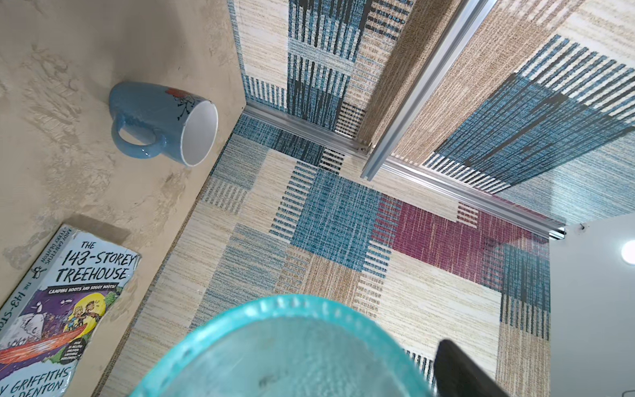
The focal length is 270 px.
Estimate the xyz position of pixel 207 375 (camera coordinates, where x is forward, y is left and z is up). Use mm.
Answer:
(80, 33, -49)

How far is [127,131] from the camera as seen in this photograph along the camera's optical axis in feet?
1.078

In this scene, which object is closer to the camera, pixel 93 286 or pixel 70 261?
pixel 70 261

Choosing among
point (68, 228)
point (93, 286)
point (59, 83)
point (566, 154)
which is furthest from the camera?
point (566, 154)

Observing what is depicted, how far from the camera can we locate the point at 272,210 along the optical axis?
0.702m

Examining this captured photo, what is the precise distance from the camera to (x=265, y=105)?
768 mm

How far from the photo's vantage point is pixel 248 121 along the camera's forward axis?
30.44 inches

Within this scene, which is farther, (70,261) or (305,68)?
(305,68)

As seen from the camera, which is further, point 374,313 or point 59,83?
point 374,313

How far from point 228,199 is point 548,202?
81.0 centimetres

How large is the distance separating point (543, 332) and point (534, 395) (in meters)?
0.141

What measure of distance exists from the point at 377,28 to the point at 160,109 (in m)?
0.365

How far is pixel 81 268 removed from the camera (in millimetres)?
338

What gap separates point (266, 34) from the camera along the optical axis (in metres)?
0.557

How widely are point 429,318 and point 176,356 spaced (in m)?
0.697

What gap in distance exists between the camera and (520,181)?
0.642 meters

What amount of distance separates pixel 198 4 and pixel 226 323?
0.469 metres

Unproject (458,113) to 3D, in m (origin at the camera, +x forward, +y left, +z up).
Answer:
(0.546, -0.287, 0.162)

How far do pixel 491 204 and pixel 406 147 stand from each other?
297 millimetres

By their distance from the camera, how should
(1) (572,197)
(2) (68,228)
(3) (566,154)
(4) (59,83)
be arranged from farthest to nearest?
(1) (572,197)
(3) (566,154)
(2) (68,228)
(4) (59,83)

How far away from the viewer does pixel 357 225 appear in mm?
713

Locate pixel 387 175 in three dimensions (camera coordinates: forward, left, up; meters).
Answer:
(0.767, -0.200, 0.060)

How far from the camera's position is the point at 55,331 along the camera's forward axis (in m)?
0.331
